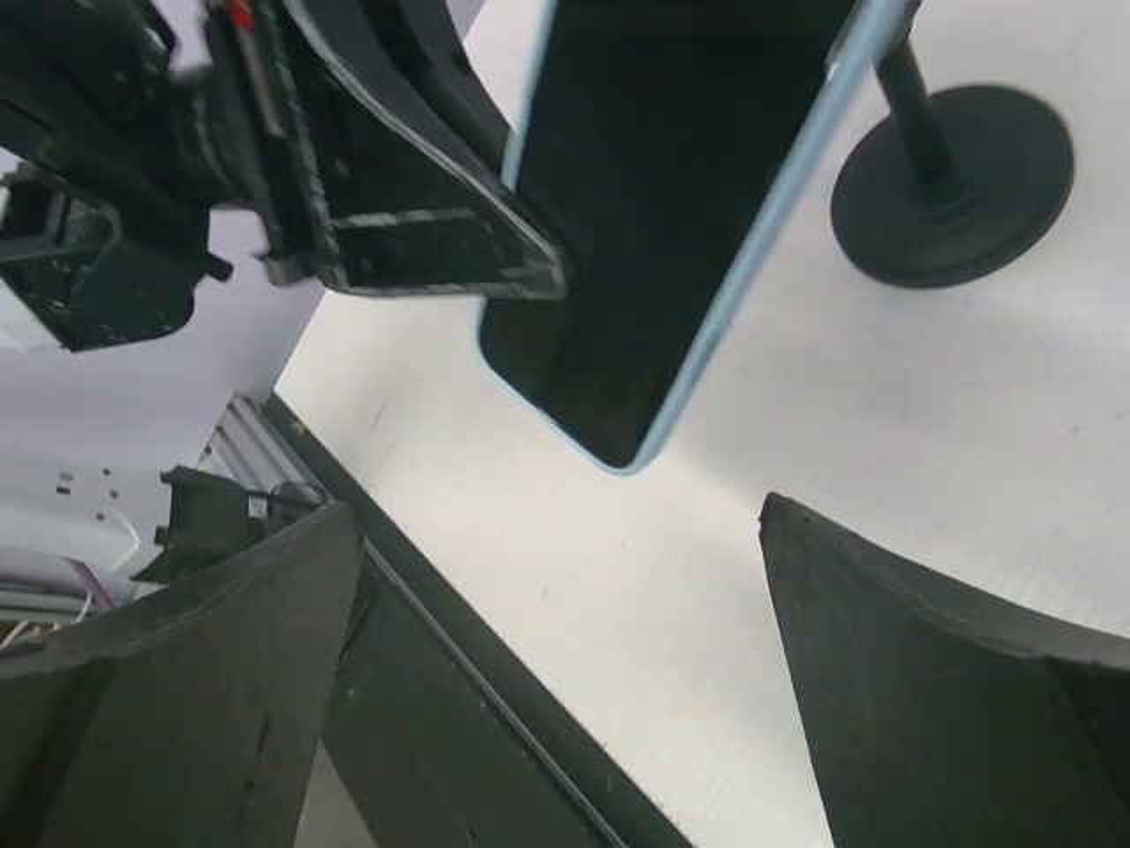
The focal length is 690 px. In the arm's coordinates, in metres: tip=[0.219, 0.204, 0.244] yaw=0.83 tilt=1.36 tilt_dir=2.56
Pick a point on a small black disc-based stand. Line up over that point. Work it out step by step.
Small black disc-based stand: pixel (961, 188)
Where the gripper would land: (868, 633)
Gap right in the image ~ 0.086 m
Gap up in the image ~ 0.204 m
Image right, in the arm's axes = (cos(yaw), sin(yaw)) = (cos(0.83), sin(0.83)) = (0.675, 0.738)
Image up, in the arm's axes = (-sin(yaw), cos(yaw)) = (-0.738, 0.675)
Move = gap right * image right + gap up * image up = 0.086 * (0.675, 0.738) + 0.204 * (-0.738, 0.675) = (-0.093, 0.201) m
Goal = tip + move = (0.219, 0.204) + (-0.093, 0.201) = (0.126, 0.405) m
Distance to move = sqrt((-0.093)**2 + 0.201**2) = 0.221 m
Already lined up (within 0.02 m)? 0.221 >= 0.02, so no
